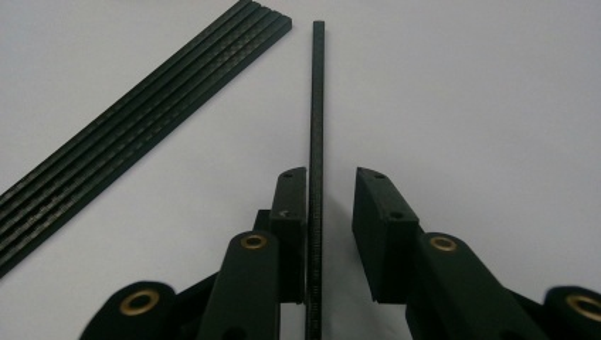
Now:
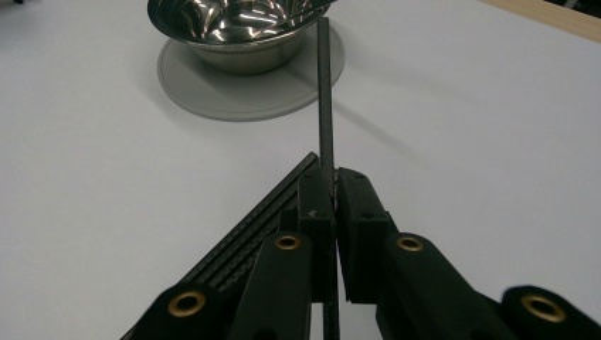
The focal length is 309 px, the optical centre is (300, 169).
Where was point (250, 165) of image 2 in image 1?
[173, 19]
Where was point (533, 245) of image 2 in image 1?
[501, 72]
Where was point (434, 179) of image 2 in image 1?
[389, 18]
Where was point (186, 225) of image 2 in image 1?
[94, 82]
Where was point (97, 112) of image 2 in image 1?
out of view
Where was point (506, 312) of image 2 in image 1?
on the gripper
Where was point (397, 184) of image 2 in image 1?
[346, 25]
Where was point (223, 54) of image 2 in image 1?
out of view
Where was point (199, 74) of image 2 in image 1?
out of view
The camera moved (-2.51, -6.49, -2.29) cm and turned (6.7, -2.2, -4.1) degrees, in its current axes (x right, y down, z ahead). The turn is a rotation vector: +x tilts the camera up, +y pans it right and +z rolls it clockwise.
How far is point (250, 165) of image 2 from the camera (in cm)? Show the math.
In image 1: (173, 19)
Lens distortion: small
Without the rotation = (173, 19) rotated by (-6.7, 2.2, 4.1) degrees = (201, 56)
Disparity in y = 56 - 165 = -109 px
Pixels from centre = 56 - 169 = -113 px
Depth = (focal length * move down - pixels from centre * move ahead) / disparity = (309 * (-6.49) - (-113) * (-2.29)) / (-109) = (-2005.41 - 258.77) / (-109) = -2264.18 / (-109) = 20.8 cm
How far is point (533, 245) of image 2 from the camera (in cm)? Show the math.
In image 1: (501, 72)
Lens distortion: small
Without the rotation = (501, 72) rotated by (-6.7, 2.2, 4.1) degrees = (518, 123)
Disparity in y = 123 - 245 = -122 px
Pixels from centre = 123 - 169 = -46 px
Depth = (focal length * move down - pixels from centre * move ahead) / disparity = (309 * (-6.49) - (-46) * (-2.29)) / (-122) = (-2005.41 - 105.34) / (-122) = -2110.75 / (-122) = 17.3 cm
